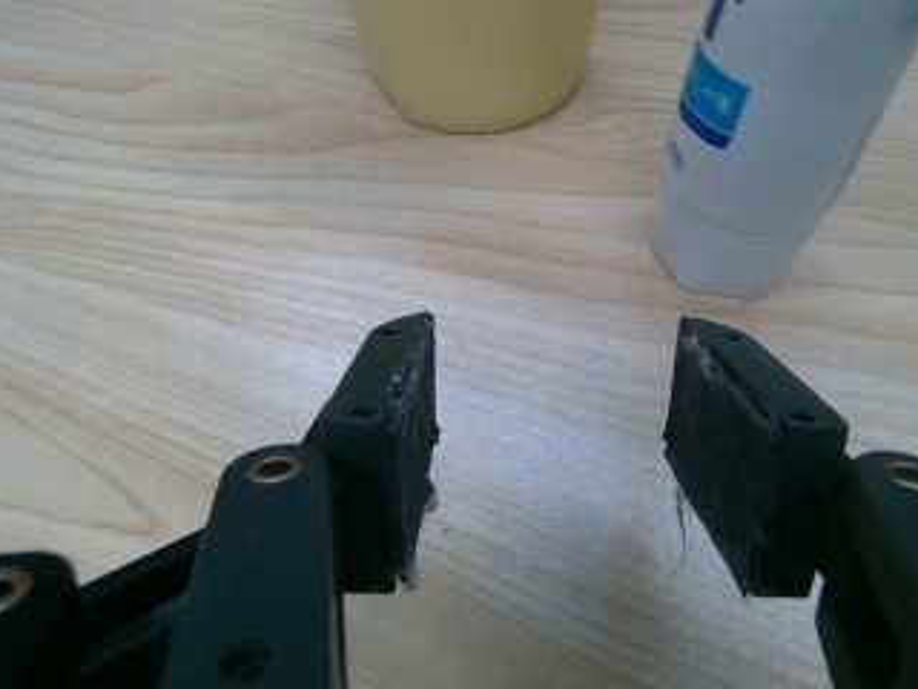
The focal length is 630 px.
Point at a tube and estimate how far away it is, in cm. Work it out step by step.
Location: (778, 136)
Edge pixels: (685, 81), (852, 164)
Size in the image = √((852 − 685)² + (164 − 81)²) = 186 px
True size ≈ 3.5 cm
Distance from the camera = focal length × true size ÷ size in the image = 630 × 3.5 ÷ 186 = 11.9 cm
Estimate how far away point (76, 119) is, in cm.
20.3
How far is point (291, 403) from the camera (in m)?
0.14
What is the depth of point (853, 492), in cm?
6.7
